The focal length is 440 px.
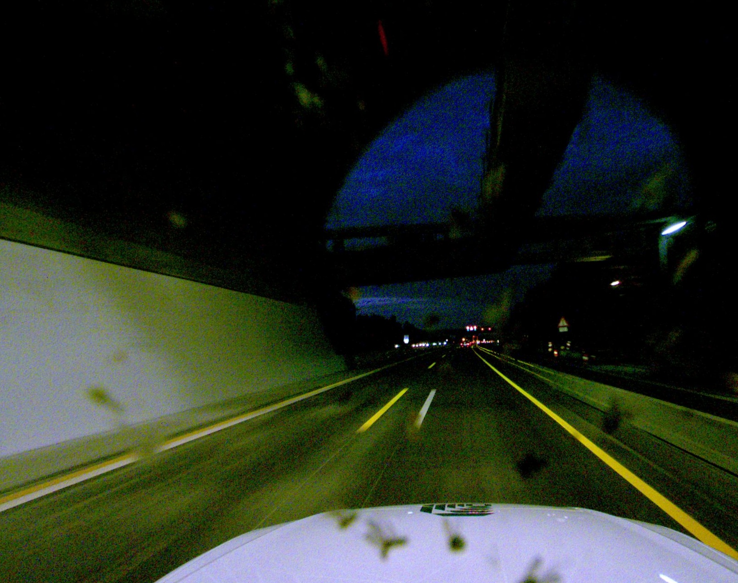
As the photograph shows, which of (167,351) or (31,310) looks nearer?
(31,310)

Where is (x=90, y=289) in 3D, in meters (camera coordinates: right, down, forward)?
(-4.64, 0.04, 8.68)

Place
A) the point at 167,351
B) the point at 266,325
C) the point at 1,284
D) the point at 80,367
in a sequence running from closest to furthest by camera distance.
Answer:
the point at 1,284 → the point at 80,367 → the point at 167,351 → the point at 266,325

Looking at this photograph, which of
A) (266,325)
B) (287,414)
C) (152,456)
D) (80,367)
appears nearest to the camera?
(152,456)

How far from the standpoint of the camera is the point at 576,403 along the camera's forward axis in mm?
9144

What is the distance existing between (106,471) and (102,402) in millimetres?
3236

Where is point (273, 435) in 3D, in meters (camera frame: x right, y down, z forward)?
(-1.49, 2.38, 7.46)

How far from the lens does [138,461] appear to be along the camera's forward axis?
246 inches

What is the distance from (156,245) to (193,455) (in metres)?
4.97

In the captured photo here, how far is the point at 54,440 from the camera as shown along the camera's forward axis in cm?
753

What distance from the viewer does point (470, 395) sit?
1145 centimetres

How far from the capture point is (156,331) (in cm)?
1036

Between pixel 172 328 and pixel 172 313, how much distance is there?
12.6 inches

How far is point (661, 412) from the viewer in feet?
18.4

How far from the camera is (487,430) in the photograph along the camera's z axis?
6878 millimetres

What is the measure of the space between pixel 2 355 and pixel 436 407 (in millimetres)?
7225

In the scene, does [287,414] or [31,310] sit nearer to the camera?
[31,310]

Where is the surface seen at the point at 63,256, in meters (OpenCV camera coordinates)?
(-4.67, -0.48, 8.07)

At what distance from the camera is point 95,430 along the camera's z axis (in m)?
8.28

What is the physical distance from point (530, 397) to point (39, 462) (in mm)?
9406

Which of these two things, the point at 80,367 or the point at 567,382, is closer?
the point at 80,367

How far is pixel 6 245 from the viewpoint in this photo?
7241 millimetres

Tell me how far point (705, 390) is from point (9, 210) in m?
14.5
